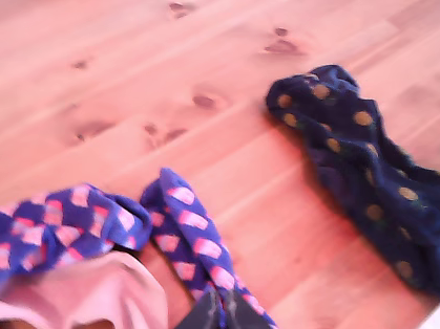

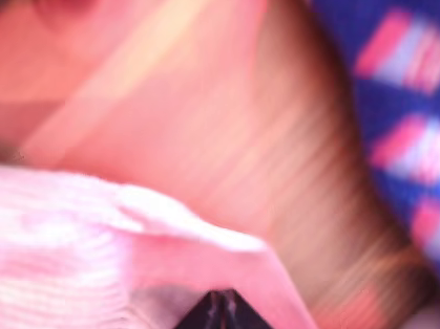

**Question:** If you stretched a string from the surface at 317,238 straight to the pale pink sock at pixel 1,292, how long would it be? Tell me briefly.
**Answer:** I get 0.087 meters.

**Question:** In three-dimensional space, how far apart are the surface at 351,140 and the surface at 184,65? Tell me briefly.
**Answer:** They're about 0.053 meters apart.

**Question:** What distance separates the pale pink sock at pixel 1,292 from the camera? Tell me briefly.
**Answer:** 0.107 meters, roughly.

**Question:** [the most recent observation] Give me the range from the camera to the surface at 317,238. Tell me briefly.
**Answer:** The surface at 317,238 sits about 0.142 meters away.

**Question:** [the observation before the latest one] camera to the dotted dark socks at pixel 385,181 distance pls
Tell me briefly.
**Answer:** It's roughly 0.416 meters from the lens.

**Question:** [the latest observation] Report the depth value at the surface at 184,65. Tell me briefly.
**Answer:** The depth is 0.122 meters.

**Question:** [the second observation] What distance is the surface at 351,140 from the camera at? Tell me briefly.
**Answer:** It's roughly 0.140 meters from the lens.

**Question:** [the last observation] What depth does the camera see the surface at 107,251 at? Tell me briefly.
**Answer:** 0.113 meters, roughly.

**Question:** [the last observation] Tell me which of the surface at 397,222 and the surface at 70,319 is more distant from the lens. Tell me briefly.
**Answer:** The surface at 397,222, by depth.

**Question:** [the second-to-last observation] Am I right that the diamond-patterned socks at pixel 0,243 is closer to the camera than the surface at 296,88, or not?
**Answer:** Yes.

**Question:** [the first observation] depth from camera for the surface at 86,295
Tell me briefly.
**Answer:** Roughly 0.359 meters from the viewpoint.

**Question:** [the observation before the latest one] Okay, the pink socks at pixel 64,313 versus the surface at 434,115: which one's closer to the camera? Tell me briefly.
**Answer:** Looks like the pink socks at pixel 64,313.

